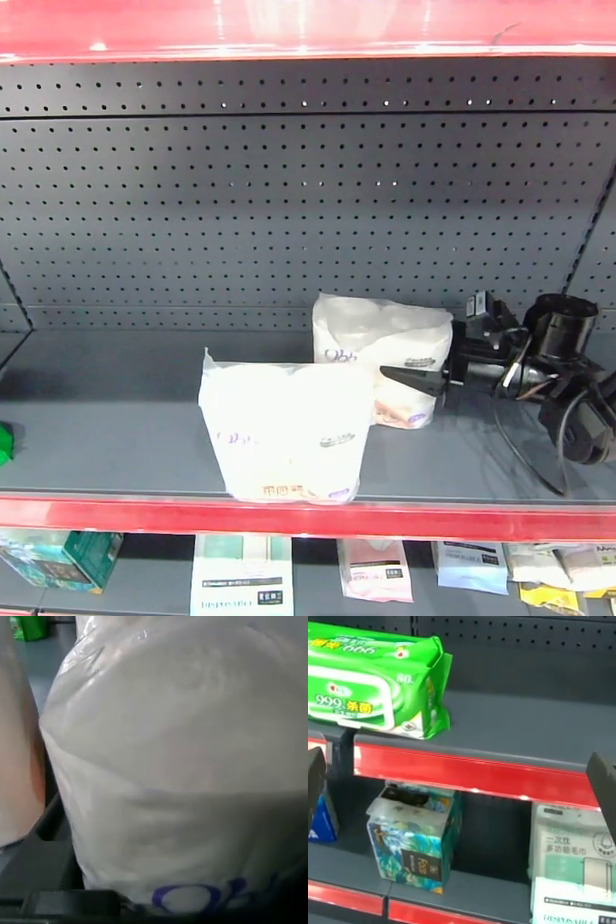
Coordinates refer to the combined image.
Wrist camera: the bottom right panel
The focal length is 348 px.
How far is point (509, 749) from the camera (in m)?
0.387
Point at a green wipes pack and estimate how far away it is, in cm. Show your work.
Location: (360, 672)
Edges: (350, 727), (362, 629)
Apparent size = √((362 - 350)² + (727 - 629)²) = 99 px
Real size ≈ 10.8 cm
Depth = focal length · real size / apparent size = 348 · 10.8 / 99 = 38.0 cm
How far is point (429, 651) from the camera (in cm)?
34.6
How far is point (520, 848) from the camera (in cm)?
77.3
